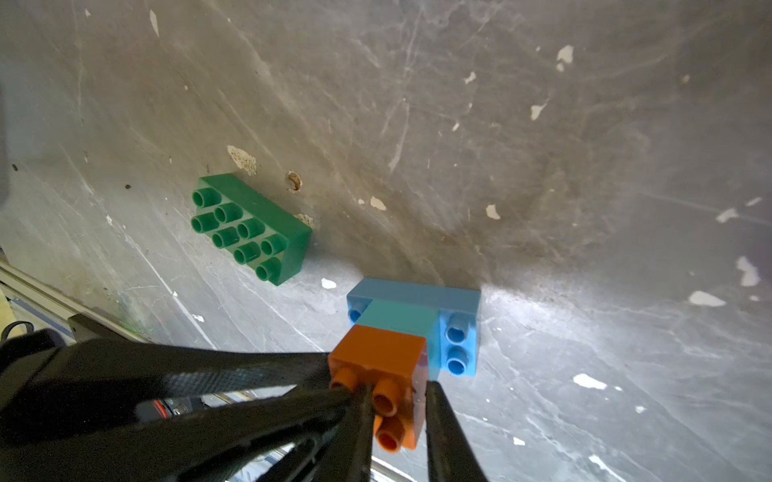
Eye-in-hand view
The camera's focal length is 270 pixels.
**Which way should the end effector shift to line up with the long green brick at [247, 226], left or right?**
left

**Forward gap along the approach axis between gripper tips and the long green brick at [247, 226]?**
roughly 56 millimetres

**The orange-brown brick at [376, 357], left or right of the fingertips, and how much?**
left by 7 millimetres

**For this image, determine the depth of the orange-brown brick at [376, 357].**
roughly 89 millimetres

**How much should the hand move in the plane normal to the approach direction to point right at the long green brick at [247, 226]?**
left by 71 millimetres, up by 36 millimetres

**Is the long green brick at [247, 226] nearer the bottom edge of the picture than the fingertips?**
no

